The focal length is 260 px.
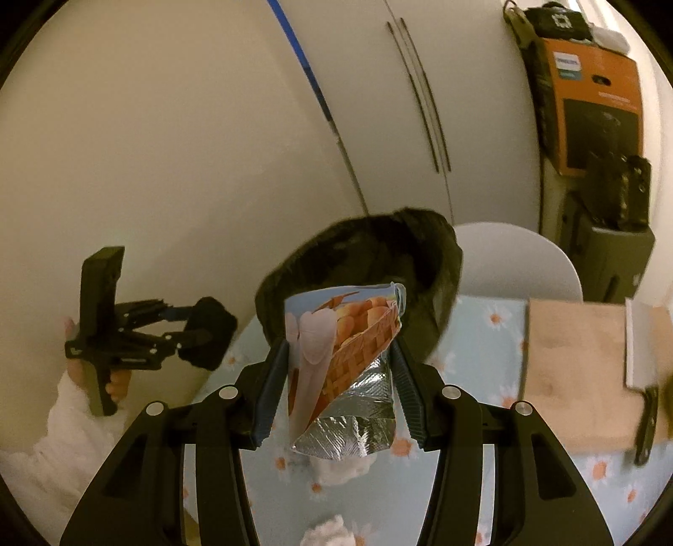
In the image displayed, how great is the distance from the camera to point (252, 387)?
80mm

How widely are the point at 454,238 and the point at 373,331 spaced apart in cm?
21.7

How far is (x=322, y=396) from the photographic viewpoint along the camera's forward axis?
0.096m

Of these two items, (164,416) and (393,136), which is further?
(393,136)

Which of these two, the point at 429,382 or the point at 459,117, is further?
the point at 459,117

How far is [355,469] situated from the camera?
25.7cm

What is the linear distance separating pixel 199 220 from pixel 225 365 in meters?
0.335

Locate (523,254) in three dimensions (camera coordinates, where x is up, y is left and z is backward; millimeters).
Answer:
(47, -349, -387)

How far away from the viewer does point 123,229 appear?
376 millimetres

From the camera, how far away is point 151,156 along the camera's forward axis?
0.408m

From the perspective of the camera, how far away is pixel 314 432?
0.323 ft

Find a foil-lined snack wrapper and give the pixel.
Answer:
(340, 348)

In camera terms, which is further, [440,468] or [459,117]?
[459,117]

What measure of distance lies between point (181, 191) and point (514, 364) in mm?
710

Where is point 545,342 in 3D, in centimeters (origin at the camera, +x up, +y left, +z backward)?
(-9.3, -31.1, -28.0)

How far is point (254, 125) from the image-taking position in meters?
0.637

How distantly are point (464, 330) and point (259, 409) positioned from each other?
0.391m

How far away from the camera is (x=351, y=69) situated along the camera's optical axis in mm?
918
